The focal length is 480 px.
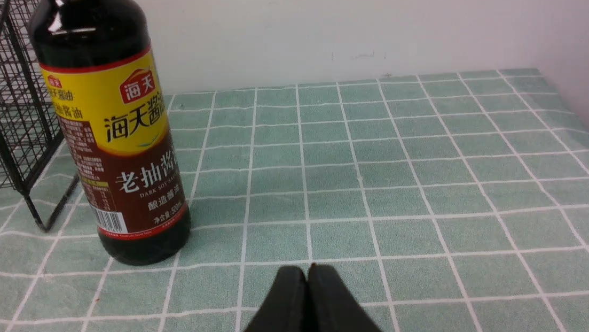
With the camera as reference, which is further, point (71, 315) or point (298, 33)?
point (298, 33)

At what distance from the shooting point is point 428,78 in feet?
1.938

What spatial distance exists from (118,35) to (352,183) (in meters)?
0.243

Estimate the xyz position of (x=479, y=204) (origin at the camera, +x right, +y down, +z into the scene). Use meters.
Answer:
(0.149, 0.031, 0.394)

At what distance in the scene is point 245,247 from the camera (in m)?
0.366

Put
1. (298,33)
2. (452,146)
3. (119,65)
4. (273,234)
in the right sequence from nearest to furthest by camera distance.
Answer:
1. (119,65)
2. (273,234)
3. (452,146)
4. (298,33)

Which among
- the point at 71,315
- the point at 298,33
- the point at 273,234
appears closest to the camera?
the point at 71,315

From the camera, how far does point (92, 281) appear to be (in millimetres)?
347

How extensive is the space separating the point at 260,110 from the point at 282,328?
47.8 cm

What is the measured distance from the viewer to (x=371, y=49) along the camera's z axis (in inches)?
23.20

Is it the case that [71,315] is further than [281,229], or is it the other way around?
[281,229]

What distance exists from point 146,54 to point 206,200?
0.574ft

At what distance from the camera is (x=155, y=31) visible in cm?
56.4

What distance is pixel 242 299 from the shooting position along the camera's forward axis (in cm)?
32.4

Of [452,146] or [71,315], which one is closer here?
[71,315]

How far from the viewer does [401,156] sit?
1.500ft

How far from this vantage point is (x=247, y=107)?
0.562 metres

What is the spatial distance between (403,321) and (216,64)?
39.9 cm

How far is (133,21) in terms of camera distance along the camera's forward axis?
0.831 feet

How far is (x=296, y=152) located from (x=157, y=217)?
0.185m

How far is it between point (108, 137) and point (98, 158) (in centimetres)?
1.6

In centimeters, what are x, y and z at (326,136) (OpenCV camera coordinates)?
(3.2, -3.1, 49.7)

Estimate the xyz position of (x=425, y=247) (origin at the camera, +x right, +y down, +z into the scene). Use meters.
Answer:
(0.096, 0.060, 0.356)
